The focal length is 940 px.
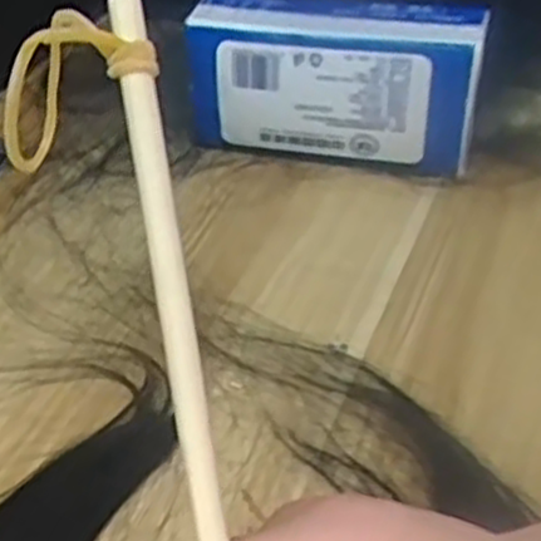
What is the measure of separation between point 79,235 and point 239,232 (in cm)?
9.7

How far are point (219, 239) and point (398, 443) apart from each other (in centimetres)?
17.2

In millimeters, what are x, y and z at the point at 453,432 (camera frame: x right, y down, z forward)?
(83, 74, 431)

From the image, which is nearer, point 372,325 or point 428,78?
point 372,325

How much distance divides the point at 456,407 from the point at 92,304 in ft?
0.65

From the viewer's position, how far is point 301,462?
0.41 meters

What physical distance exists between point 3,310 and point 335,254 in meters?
0.19

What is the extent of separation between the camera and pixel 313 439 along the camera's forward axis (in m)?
0.42

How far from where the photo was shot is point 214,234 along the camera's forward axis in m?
0.54

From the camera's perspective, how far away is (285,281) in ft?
1.72

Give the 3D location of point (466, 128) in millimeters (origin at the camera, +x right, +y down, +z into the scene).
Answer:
(119, -86, 594)

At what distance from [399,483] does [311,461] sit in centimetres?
4.0

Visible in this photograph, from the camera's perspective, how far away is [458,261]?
0.54 metres

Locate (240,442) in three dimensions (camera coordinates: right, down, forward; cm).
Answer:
(-1.3, 7.8, 42.3)

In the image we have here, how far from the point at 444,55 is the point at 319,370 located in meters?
0.21

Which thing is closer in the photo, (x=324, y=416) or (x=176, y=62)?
(x=324, y=416)

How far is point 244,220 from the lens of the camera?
56.2 cm

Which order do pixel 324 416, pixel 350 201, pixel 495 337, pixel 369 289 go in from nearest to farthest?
pixel 324 416 < pixel 495 337 < pixel 369 289 < pixel 350 201

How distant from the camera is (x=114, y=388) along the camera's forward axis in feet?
1.50

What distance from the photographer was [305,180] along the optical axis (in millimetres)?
622

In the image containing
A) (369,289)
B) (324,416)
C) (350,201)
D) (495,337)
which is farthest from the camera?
(350,201)

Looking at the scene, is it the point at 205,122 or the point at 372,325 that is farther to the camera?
the point at 205,122

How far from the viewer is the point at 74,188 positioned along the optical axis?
1.978ft
